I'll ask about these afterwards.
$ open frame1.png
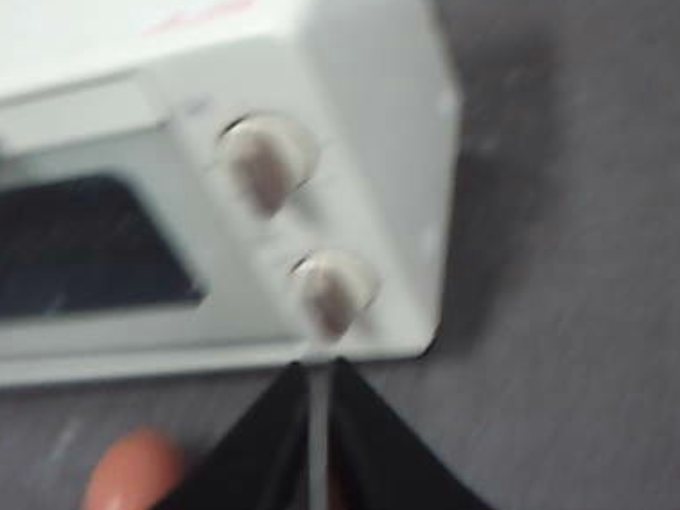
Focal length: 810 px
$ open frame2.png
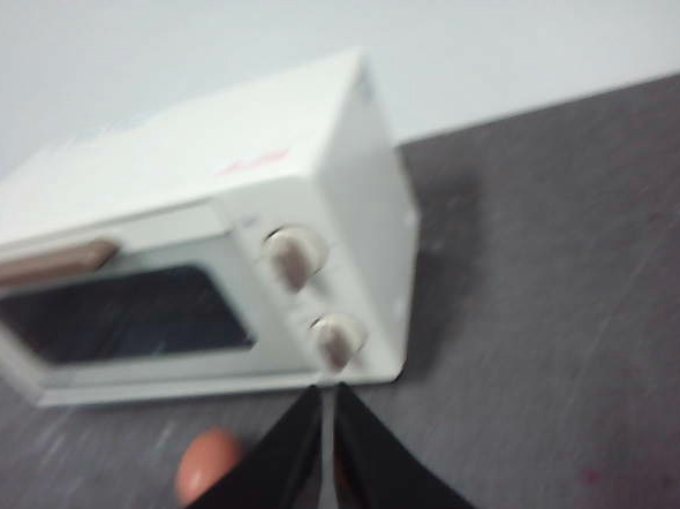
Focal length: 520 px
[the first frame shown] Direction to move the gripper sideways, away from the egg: right.
